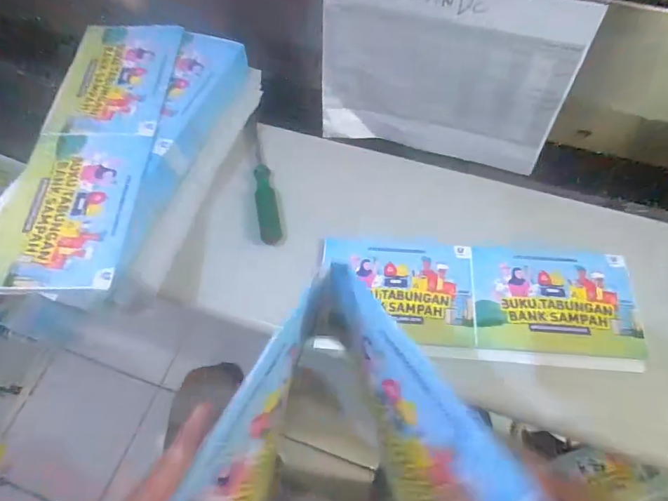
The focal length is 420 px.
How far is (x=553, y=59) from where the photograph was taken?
1.486 feet

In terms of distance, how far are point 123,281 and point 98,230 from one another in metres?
0.07

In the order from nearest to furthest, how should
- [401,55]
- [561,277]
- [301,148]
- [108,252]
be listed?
[108,252], [561,277], [401,55], [301,148]

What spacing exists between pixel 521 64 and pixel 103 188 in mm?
450

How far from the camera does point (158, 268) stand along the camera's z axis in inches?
17.70

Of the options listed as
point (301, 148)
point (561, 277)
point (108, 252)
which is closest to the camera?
point (108, 252)

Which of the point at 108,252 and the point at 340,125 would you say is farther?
the point at 340,125

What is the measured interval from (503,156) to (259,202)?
327mm

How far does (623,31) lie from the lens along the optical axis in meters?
0.92

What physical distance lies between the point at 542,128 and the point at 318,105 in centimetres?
28.5

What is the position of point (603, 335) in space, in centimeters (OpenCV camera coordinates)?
(24.9, 7.8, 38.4)

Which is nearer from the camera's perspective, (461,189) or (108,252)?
(108,252)

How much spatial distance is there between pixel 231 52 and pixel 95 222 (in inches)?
8.92

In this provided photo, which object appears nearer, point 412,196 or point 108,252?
point 108,252

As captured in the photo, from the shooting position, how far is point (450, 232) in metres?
0.62

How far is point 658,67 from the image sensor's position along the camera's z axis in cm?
87.8

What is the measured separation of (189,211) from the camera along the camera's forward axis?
18.64 inches

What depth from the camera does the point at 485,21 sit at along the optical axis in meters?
0.45

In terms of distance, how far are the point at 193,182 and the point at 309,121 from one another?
19.8cm

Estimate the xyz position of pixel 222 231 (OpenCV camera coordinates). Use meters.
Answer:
(-0.121, -0.021, 0.461)

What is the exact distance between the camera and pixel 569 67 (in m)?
0.45

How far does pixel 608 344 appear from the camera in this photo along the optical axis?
1.253ft

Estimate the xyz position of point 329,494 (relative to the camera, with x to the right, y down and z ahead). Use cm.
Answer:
(-0.5, 27.4, 47.4)
